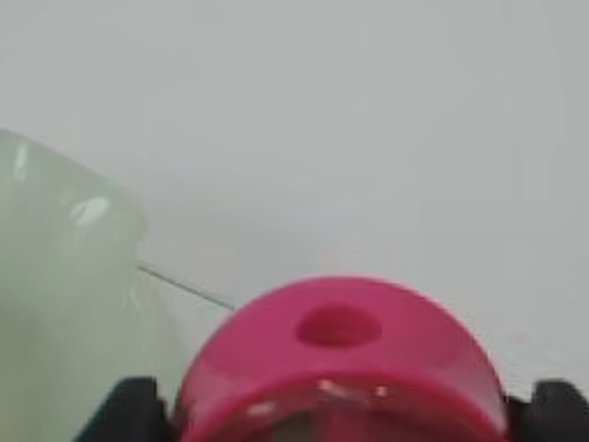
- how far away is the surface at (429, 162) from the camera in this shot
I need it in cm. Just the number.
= 42.2
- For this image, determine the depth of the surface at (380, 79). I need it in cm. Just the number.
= 47.3
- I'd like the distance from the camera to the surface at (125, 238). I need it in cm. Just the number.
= 31.7
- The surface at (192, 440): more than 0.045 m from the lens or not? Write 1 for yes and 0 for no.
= 1
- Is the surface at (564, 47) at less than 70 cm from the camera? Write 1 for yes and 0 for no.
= 1
